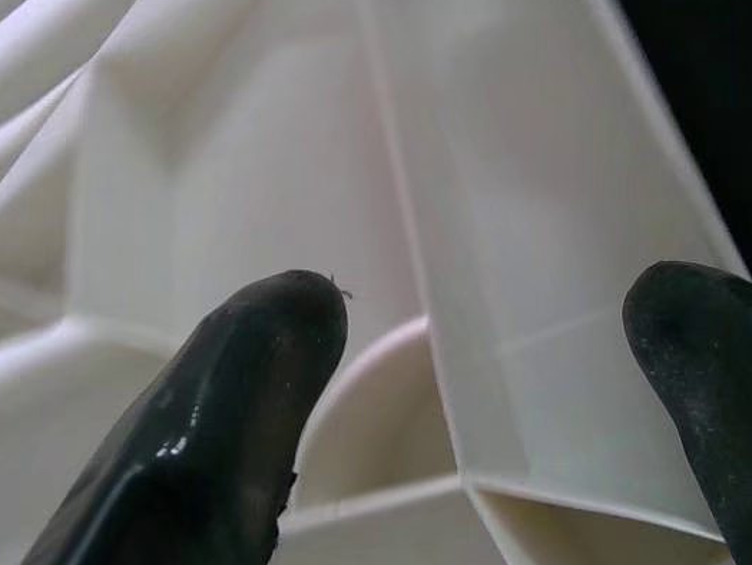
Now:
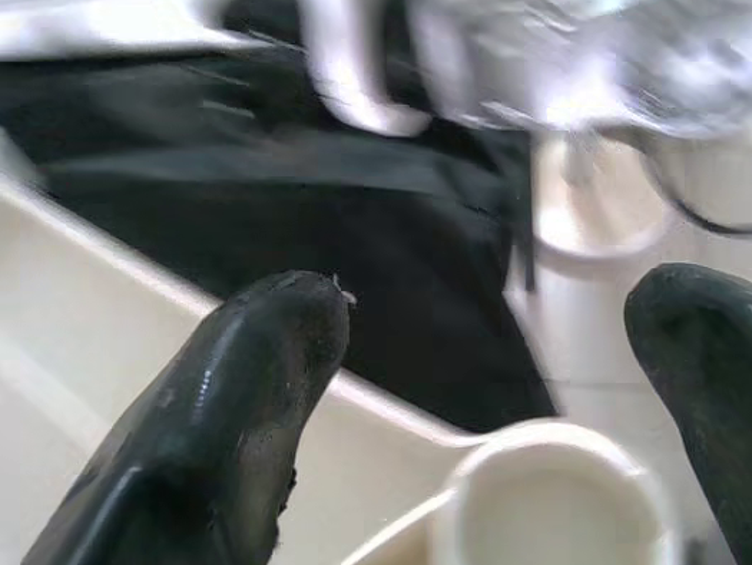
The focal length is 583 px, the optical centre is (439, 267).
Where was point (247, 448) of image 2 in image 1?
on the gripper
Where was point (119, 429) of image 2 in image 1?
on the gripper
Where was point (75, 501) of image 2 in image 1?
on the gripper
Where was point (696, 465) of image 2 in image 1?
on the gripper
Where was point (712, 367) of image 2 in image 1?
on the gripper
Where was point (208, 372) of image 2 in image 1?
on the gripper
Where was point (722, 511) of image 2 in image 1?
on the gripper
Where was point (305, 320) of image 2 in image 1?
on the gripper
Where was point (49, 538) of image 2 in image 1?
on the gripper
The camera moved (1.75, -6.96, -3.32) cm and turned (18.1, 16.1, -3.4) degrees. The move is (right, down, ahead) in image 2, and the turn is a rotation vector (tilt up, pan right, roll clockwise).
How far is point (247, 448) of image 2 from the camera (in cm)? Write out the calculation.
Match in image 1: it moves with the camera, so can't triangulate
Depth ≈ 6.4 cm
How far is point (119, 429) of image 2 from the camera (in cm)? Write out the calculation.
Match in image 1: it moves with the camera, so can't triangulate
Depth ≈ 6.1 cm
